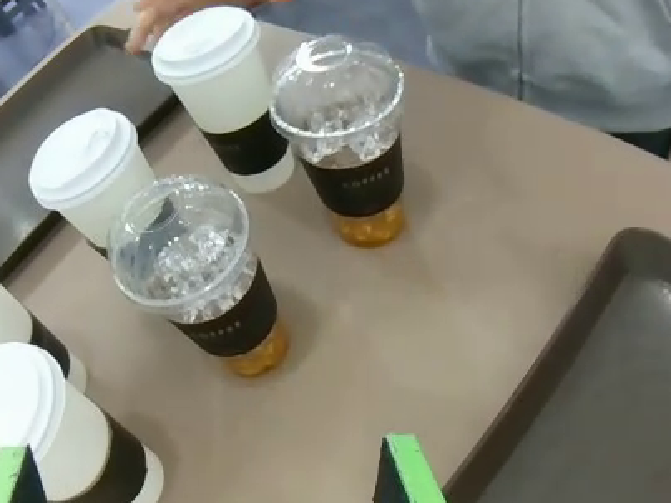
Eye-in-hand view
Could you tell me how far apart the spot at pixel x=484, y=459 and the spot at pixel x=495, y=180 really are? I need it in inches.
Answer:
Roughly 9.8 inches in a straight line.
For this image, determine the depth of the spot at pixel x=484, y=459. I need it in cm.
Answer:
Depth: 35.8 centimetres.
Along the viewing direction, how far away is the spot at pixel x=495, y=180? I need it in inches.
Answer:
Close to 20.1 inches.
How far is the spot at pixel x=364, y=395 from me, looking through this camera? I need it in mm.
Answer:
Approximately 427 millimetres.
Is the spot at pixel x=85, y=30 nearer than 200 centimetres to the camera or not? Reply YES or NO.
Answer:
YES
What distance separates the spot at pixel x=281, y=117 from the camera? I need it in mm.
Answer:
It's 390 millimetres away.
